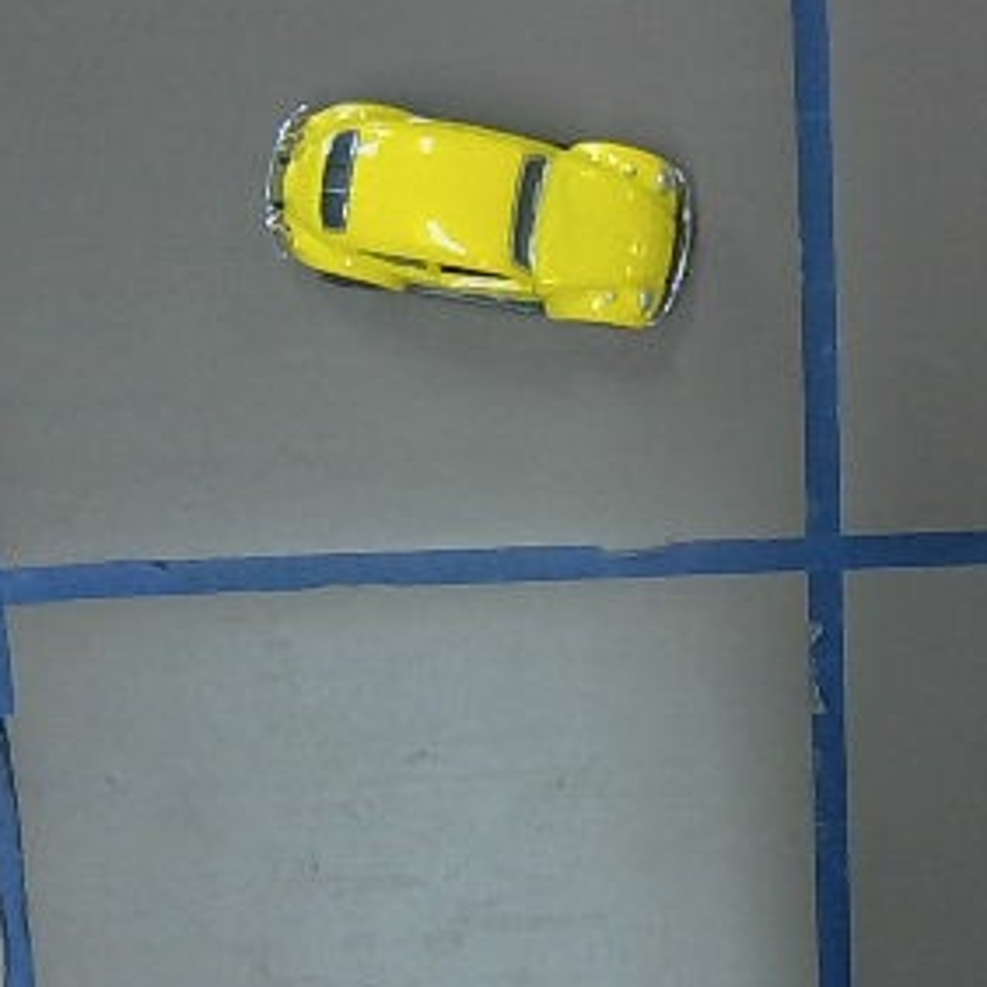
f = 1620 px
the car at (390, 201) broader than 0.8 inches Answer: Yep.
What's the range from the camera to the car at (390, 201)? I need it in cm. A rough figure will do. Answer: Maybe 44 centimetres.
